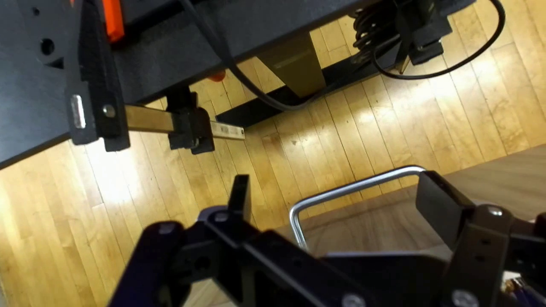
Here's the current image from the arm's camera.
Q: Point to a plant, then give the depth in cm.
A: no plant visible
Q: is pixel x=39, y=204 nearer to camera compared to the dark table at pixel x=264, y=26
(Y/N)
A: N
